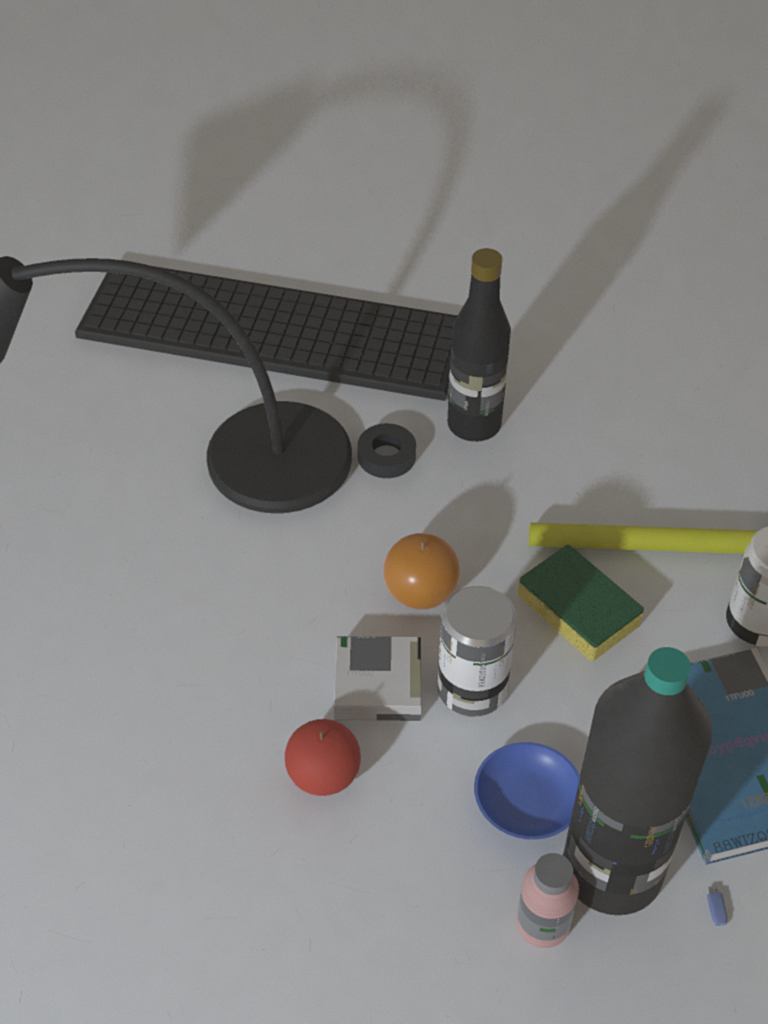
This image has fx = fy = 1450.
| farther item, the keyboard at <279, 331> vs the book at <732, 757> | The keyboard |
| the plug at <717, 906> depth estimate | 1.22 m |
| sensor-to-sponge at <580, 602> distance | 1.40 m |
| the surface at <726, 798> z-depth | 1.27 m |
| est. distance the sponge at <580, 602> to the keyboard at <279, 331> | 0.50 m |
| the surface at <85, 176> depth value | 1.87 m |
| the surface at <711, 1014> z distance from camera | 1.17 m |
| Distance (the book at <732, 757>, the surface at <570, 808>) | 0.16 m |
